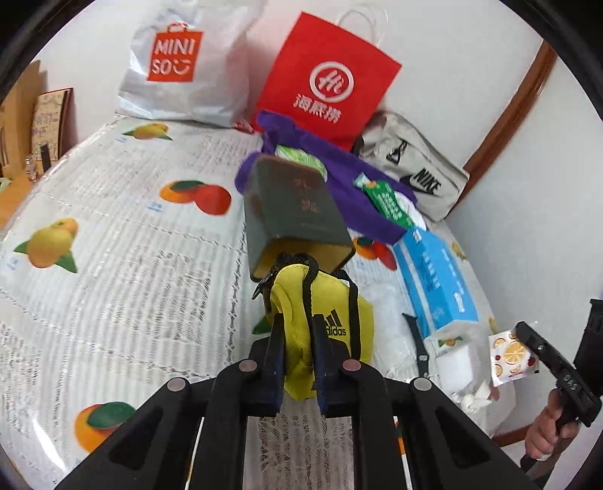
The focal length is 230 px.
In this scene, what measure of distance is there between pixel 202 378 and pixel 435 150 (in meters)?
0.623

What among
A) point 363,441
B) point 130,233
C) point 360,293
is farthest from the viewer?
point 360,293

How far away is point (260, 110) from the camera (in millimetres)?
375

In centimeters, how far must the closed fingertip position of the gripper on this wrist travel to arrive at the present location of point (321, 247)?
6.9

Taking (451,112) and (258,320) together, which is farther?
(451,112)

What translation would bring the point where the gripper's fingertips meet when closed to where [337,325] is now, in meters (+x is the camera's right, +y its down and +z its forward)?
(0.025, 0.005, 0.012)

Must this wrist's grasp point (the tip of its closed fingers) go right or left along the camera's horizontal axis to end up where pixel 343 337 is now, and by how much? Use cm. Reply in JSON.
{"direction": "right", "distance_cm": 2.9}

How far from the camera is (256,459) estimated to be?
110 millimetres

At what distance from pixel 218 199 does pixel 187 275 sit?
0.106 metres

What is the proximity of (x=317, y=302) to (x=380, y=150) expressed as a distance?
456 millimetres

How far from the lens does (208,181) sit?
25.4 cm

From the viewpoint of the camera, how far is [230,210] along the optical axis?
0.241 m

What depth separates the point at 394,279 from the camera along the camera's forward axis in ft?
0.977

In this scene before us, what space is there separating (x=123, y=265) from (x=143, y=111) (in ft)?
1.050

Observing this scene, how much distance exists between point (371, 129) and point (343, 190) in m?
0.229

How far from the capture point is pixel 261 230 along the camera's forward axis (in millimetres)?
176

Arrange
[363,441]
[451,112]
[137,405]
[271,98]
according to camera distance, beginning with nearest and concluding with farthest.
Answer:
[363,441], [137,405], [271,98], [451,112]

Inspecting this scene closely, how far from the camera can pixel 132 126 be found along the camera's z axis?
0.256 metres

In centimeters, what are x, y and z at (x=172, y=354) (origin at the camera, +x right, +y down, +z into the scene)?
(-8.5, 6.3, 13.2)

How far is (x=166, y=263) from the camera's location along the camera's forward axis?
0.562 ft

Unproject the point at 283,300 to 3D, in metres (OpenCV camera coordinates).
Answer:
(-0.007, 0.020, 0.115)

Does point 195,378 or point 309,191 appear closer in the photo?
point 195,378

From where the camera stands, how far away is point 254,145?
0.361 m

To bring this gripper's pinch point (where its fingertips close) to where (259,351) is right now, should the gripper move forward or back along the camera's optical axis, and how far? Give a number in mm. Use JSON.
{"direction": "back", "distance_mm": 41}

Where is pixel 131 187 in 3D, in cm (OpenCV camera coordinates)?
(-18.3, -8.2, 19.7)

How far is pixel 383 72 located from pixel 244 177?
365mm
